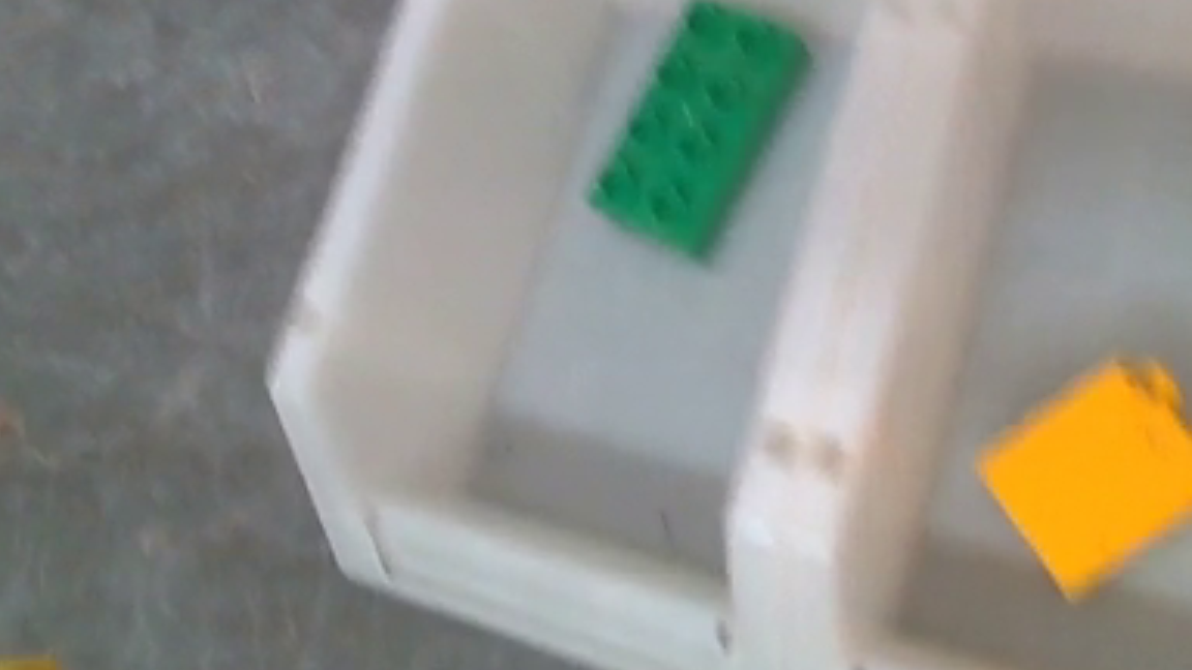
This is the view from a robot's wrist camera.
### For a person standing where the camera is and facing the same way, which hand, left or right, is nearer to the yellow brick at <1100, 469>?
Right

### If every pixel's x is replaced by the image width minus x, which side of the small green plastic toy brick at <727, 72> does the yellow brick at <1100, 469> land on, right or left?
Left

